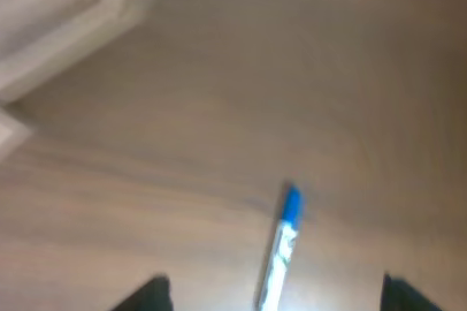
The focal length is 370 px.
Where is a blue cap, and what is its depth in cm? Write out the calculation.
Position in the image: (293, 202)
Edges: (289, 222), (296, 187)
Apparent size = sqrt((296 - 289)^2 + (222 - 187)^2) = 36 px
Physical size ≈ 3.8 cm
Depth = focal length * physical size / apparent size = 370 * 3.8 / 36 = 39.1 cm
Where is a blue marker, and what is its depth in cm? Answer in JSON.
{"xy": [288, 227], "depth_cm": 39.4}
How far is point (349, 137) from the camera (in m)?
0.44
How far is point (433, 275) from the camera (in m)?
0.46
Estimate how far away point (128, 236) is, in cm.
35.0
